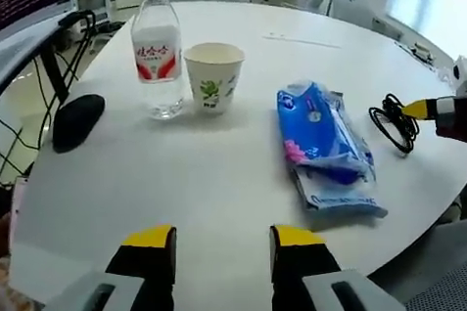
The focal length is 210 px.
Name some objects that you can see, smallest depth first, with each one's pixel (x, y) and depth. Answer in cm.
1. blue wet wipes pack: [333, 167], 19.4 cm
2. white paper cup: [213, 68], 21.8 cm
3. black computer mouse: [73, 122], 22.1 cm

